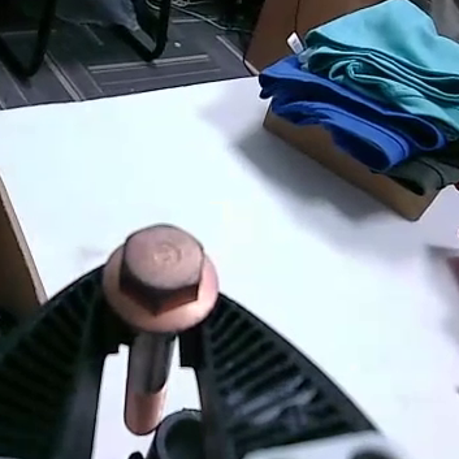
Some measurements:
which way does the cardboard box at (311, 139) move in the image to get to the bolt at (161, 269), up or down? down
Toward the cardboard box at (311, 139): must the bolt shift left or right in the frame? right
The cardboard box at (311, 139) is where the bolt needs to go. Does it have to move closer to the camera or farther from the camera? farther
